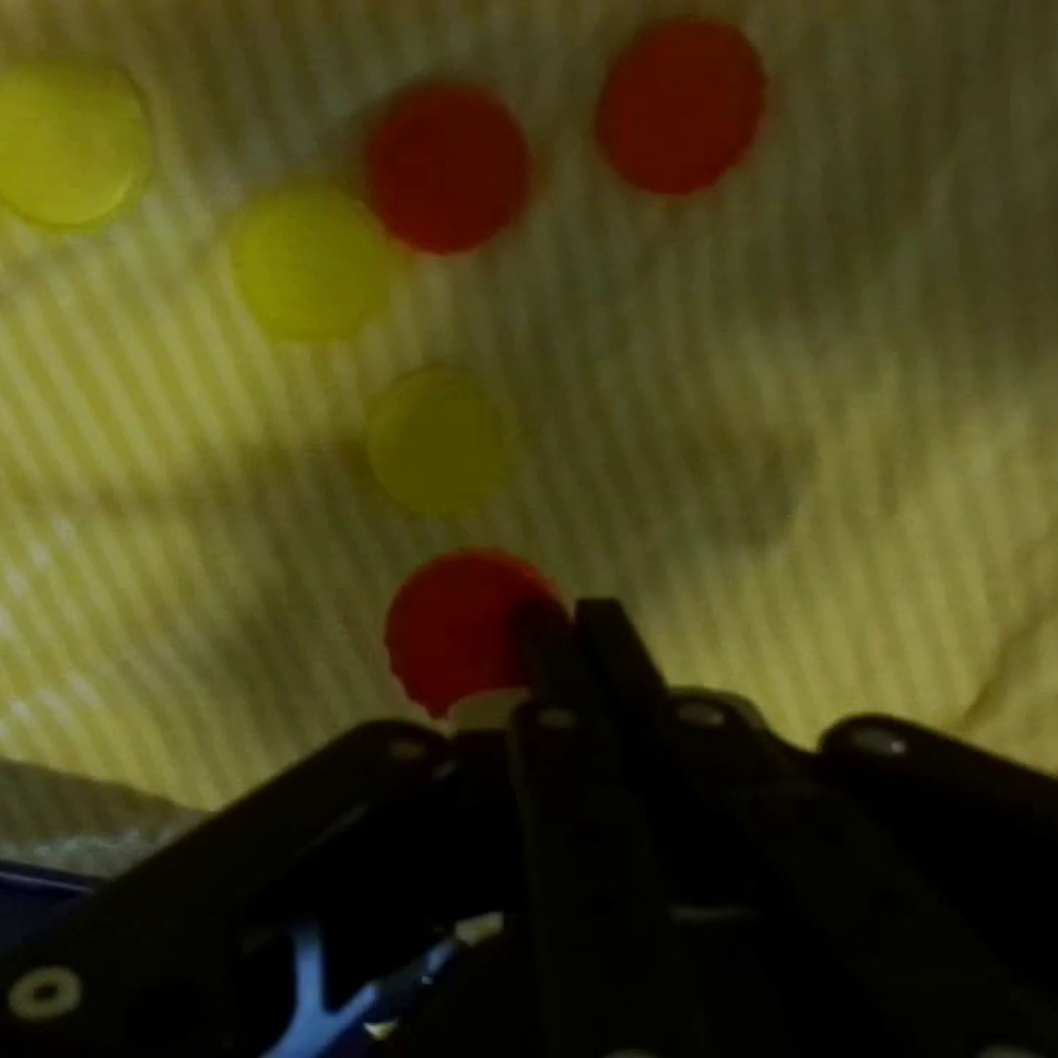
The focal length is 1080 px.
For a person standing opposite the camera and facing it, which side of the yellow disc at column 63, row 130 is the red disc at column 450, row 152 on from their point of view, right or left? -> Left.
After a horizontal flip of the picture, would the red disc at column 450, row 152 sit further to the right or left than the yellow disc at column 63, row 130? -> Left.
